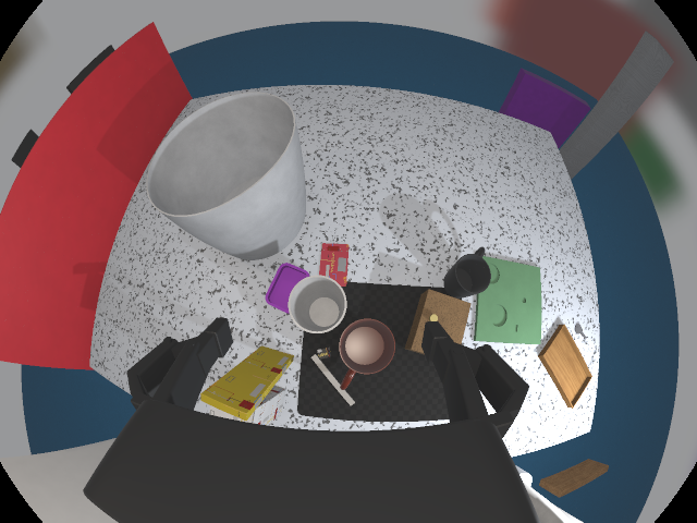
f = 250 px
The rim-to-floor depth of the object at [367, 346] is 7cm.
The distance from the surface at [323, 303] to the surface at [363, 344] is 10cm.
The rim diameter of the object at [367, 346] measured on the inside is 8cm.
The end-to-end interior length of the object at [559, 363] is 19cm.
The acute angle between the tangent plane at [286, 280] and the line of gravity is 90°.
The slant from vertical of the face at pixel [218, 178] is 8°.
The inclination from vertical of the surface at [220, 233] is 3°.
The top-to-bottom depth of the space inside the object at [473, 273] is 7cm.
